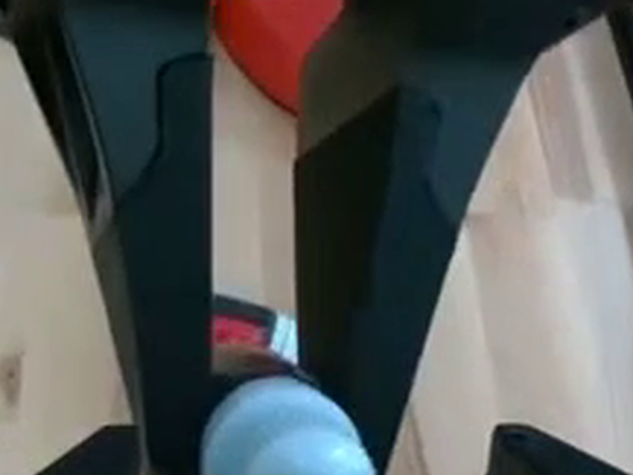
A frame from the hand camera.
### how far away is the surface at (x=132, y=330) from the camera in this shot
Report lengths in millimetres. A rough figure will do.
It's roughly 105 millimetres from the lens.

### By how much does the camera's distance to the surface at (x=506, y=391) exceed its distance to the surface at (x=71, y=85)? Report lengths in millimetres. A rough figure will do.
About 260 millimetres further away.

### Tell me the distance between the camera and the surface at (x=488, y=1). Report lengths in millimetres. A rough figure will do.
It's about 114 millimetres away.

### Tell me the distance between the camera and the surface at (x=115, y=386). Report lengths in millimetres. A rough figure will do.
I'd say 326 millimetres.

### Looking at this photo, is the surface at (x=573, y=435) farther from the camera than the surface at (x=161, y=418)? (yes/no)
Yes.

